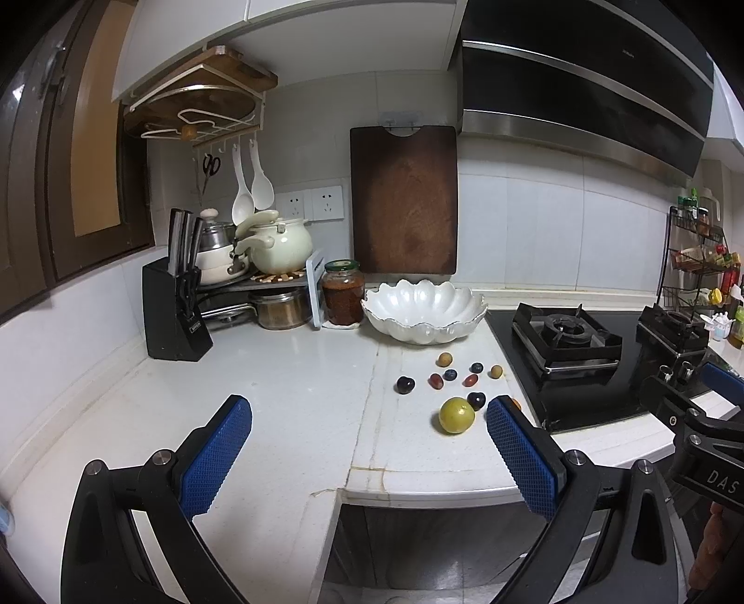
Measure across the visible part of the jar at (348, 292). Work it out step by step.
Real size ≈ 9.5 cm
Endpoints: (323, 292), (364, 292)
Size in the image = 364 − 323 = 41 px
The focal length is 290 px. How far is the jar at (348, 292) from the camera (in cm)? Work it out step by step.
Depth = focal length × real size ÷ size in the image = 290 × 9.5 ÷ 41 = 67.2 cm
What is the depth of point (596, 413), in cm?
32.5
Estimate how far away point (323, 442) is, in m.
0.356
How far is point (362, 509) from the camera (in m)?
0.301
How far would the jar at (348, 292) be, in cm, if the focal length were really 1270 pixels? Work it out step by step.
Depth = focal length × real size ÷ size in the image = 1270 × 9.5 ÷ 41 = 294.3 cm
